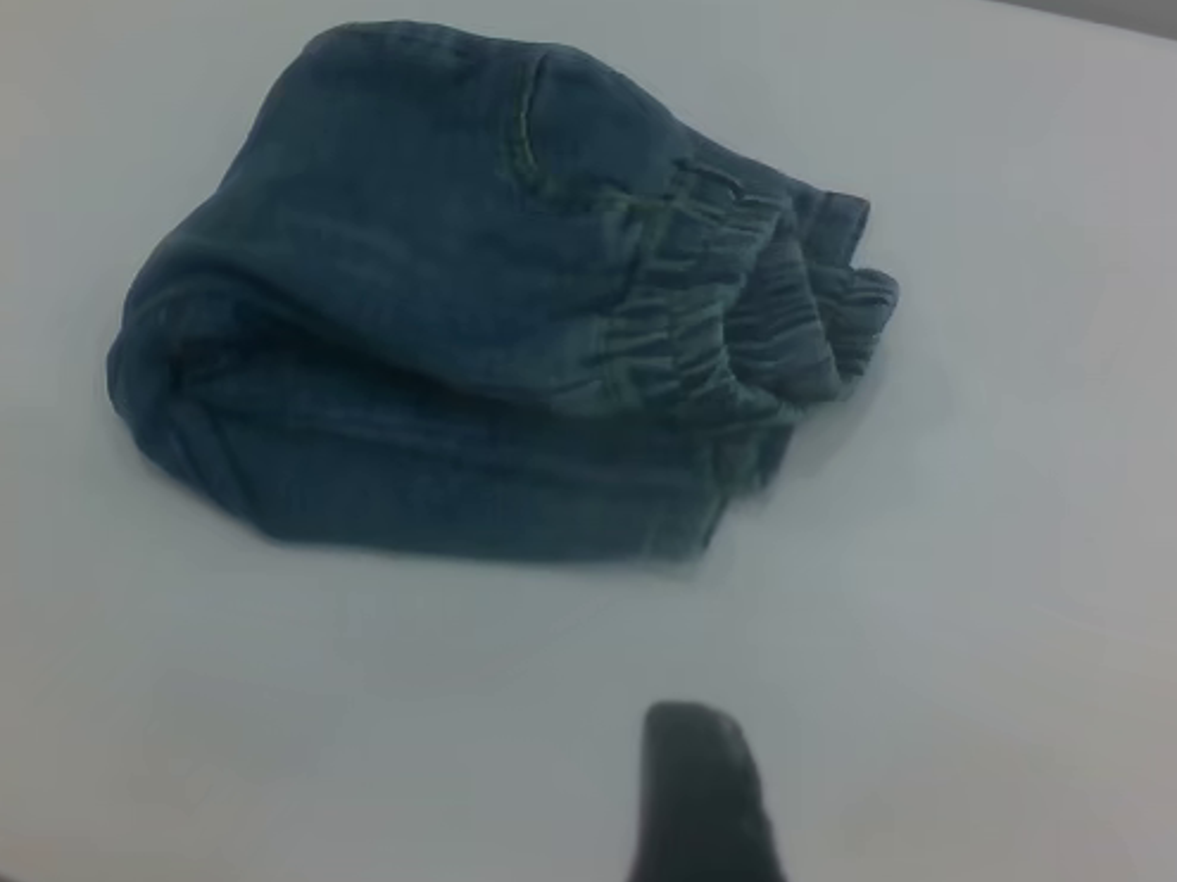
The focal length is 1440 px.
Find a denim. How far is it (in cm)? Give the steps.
Pixel: (479, 307)
Edges: (219, 186), (772, 475)
Apparent size = √((772 − 219)² + (475 − 186)²) = 624 px
Physical size ≈ 24.1 cm
Depth = focal length × physical size / apparent size = 1440 × 24.1 / 624 = 55.6 cm
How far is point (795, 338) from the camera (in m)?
0.49
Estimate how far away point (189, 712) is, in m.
0.48
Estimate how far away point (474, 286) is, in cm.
51.8
